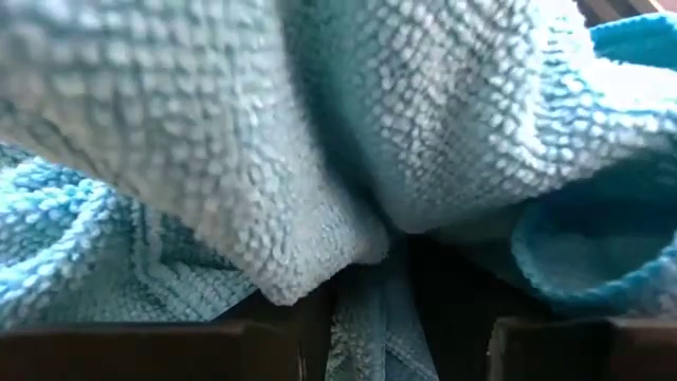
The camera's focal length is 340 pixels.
[request] how far away is the spot at (453,248) from the camera in this shot
Use centimeters. No need to be exact.
[reply] 9 centimeters
[request] Pick the nearer of the spot at (424,328) and the spot at (312,270).
[reply] The spot at (312,270)
[request] Tell me the distance from the viewpoint to the spot at (308,278). Use centimeters. No need to be exact.
[reply] 7 centimeters
[request] dist the spot at (268,274) to the spot at (424,328) (centimeters)? No need to be exact.
[reply] 5 centimeters
[request] Range to the spot at (281,272) (centimeters)? No need to be exact.
[reply] 6 centimeters
[request] Distance of the spot at (300,265) from the lens (centimeters)? No need to be exact.
[reply] 6 centimeters
